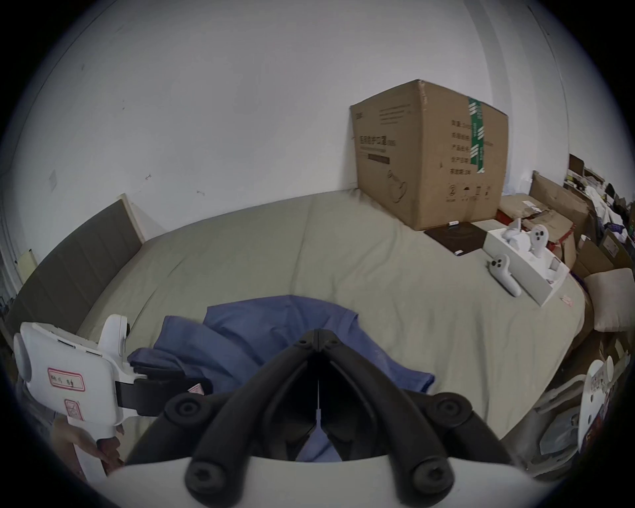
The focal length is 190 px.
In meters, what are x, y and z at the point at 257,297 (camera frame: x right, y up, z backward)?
(-0.136, -0.098, -0.402)

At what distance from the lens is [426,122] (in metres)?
0.38

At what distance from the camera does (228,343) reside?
0.28 m

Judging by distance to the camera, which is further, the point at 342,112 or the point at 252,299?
the point at 342,112

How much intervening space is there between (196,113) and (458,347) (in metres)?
1.34

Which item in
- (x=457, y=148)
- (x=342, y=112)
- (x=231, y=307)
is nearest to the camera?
(x=231, y=307)

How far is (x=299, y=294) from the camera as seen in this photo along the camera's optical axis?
1.309ft

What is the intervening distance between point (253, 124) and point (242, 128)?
2.32 inches

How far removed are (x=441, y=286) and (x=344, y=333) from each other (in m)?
0.25

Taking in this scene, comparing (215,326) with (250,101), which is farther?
(250,101)

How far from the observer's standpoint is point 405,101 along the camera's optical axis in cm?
41.1

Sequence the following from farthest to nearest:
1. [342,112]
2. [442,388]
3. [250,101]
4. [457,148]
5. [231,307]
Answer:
[342,112]
[250,101]
[457,148]
[231,307]
[442,388]

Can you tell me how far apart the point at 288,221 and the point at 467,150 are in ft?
2.37

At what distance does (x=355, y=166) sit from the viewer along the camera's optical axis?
1.01 metres

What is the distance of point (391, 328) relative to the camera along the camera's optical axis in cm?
30.1

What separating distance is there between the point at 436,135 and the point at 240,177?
0.93 m

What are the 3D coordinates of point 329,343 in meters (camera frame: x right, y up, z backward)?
(0.006, -0.045, -0.088)

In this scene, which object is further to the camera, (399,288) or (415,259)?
(415,259)

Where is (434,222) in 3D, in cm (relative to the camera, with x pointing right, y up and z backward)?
(40.8, 11.1, -56.7)

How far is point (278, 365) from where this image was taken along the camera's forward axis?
0.07 meters

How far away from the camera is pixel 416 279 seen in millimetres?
390

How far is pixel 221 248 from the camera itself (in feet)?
2.06

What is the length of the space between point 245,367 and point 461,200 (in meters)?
0.79
